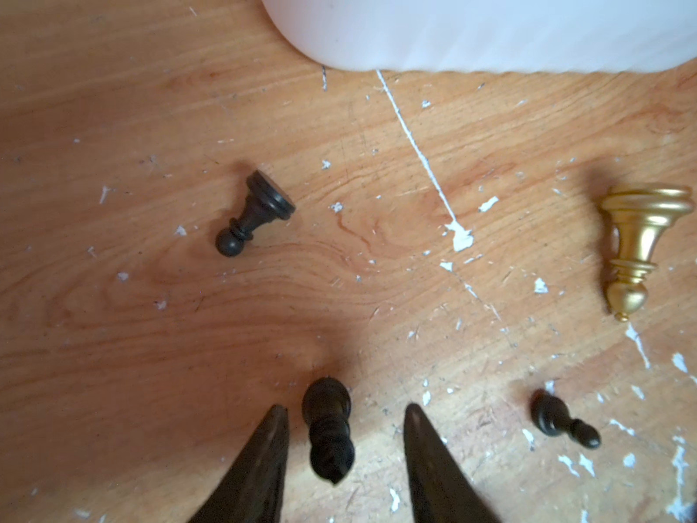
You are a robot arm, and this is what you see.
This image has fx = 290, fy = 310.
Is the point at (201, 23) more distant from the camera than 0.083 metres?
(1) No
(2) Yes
2
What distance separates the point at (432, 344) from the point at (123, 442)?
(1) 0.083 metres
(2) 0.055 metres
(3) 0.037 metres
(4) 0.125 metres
4
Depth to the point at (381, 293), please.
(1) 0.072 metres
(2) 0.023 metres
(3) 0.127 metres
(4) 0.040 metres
3
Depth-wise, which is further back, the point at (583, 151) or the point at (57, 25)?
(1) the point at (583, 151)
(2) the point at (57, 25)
1
